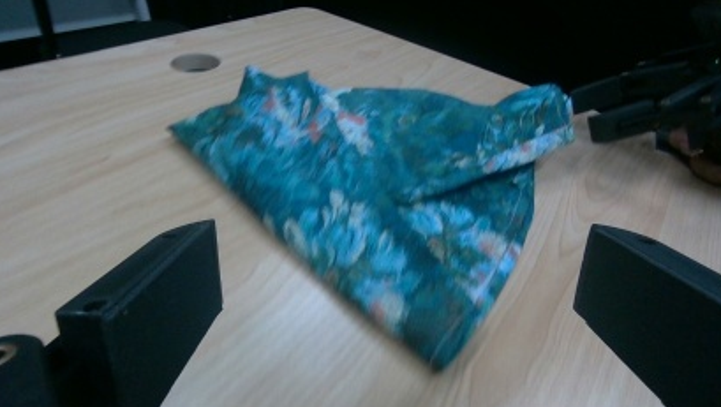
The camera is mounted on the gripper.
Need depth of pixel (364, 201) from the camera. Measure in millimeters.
Around 229mm

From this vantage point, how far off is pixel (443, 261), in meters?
Around 0.220m

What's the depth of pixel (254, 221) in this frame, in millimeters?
Around 240mm

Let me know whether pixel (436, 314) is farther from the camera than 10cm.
Yes

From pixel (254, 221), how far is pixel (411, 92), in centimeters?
Around 17.1cm

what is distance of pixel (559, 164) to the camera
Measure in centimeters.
Around 32.2cm

